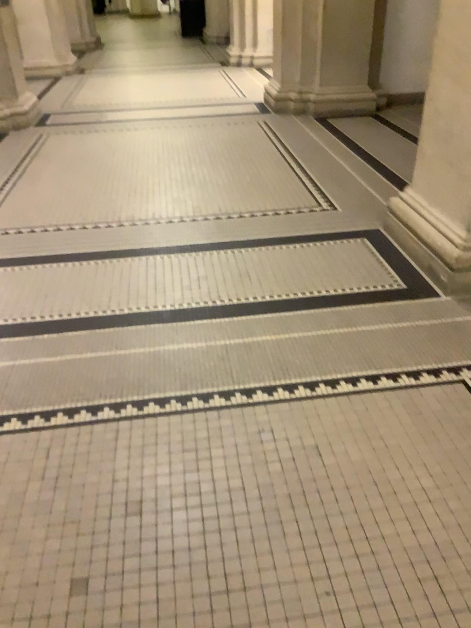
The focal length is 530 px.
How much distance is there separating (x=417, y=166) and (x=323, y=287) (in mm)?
854

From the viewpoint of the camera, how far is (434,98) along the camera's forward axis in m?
2.60

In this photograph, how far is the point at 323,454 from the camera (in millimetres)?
1688

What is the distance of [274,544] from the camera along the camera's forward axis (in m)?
1.42

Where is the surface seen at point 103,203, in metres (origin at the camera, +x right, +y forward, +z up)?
(-0.93, 3.71, 0.73)

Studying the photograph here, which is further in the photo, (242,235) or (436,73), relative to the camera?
(242,235)

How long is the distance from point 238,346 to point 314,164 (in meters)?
2.63

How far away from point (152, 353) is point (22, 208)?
2076 mm

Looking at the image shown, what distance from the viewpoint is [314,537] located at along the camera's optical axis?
143 cm

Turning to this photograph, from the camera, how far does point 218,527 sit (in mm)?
1470

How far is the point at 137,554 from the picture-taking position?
1.40 meters

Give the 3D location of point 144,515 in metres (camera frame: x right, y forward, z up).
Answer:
(-0.26, 1.51, -0.60)

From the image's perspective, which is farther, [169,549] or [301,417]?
[301,417]

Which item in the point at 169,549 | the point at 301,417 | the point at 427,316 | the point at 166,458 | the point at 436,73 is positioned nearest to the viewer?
the point at 169,549

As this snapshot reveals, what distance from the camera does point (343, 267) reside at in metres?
2.78

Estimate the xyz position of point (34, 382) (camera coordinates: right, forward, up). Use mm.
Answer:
(-773, 2035, -292)

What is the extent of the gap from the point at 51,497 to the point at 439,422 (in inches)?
50.2

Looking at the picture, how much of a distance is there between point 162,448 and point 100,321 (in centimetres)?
87

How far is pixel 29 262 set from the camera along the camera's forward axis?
9.64 ft

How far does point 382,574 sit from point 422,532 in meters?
0.18

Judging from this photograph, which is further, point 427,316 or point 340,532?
point 427,316

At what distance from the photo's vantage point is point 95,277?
9.07ft

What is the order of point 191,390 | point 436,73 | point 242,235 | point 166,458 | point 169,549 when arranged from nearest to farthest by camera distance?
1. point 169,549
2. point 166,458
3. point 191,390
4. point 436,73
5. point 242,235
